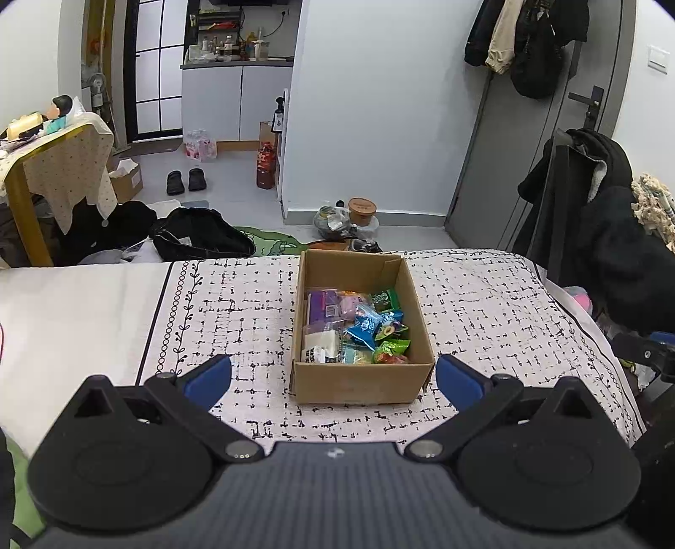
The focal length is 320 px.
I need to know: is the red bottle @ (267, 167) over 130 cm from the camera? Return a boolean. true
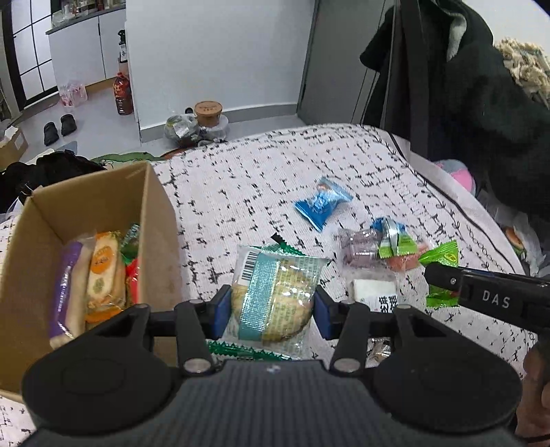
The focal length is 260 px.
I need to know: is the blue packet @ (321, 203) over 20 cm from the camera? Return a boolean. true
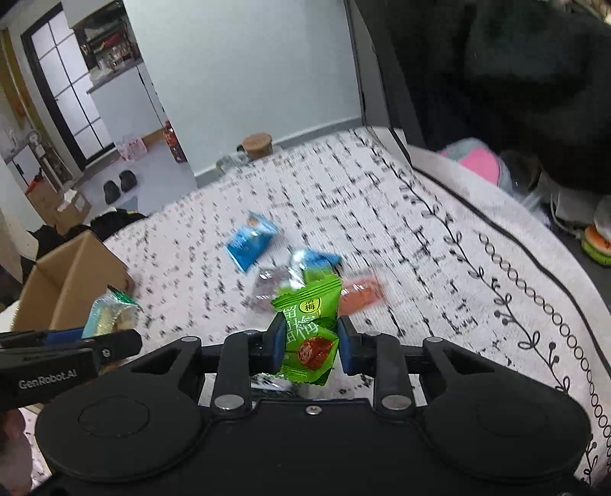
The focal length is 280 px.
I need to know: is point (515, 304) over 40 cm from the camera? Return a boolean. false
